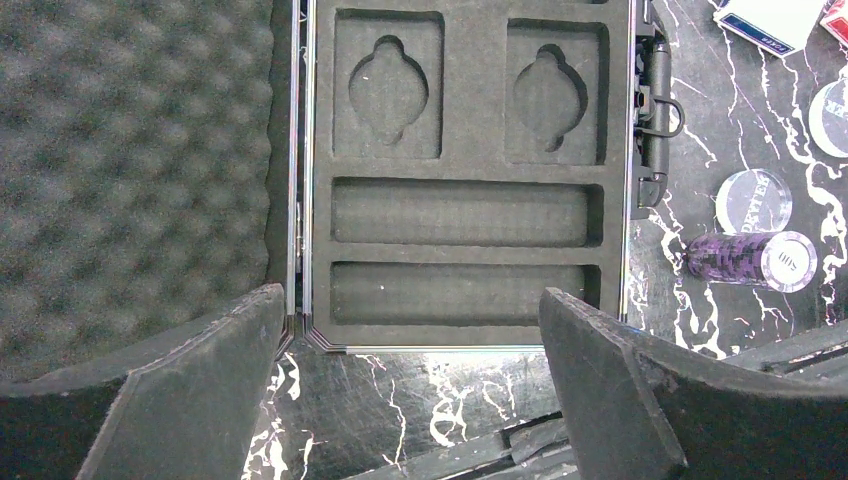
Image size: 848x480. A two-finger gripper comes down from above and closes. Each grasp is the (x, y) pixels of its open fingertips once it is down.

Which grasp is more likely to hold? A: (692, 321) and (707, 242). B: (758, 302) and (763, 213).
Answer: B

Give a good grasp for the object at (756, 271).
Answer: [[744, 300], [752, 216]]

